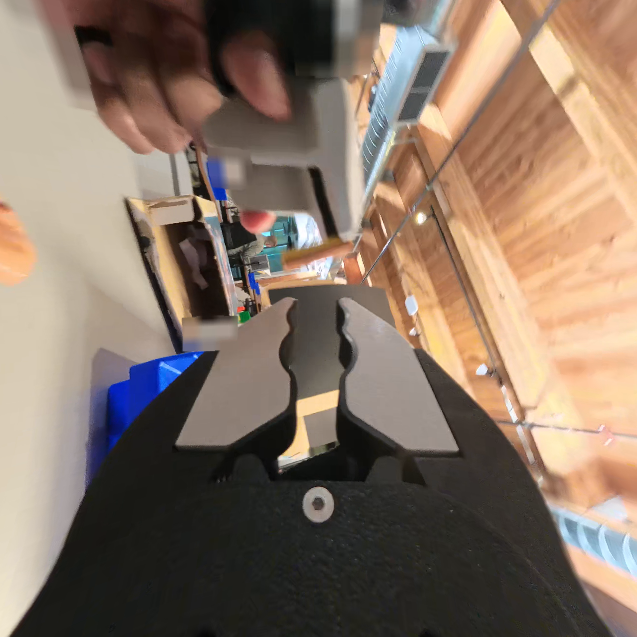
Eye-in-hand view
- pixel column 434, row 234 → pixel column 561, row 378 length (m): 2.2
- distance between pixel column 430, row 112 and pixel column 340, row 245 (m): 4.0
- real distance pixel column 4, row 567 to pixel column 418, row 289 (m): 4.1
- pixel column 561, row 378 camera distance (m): 2.4
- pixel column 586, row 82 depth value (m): 1.6
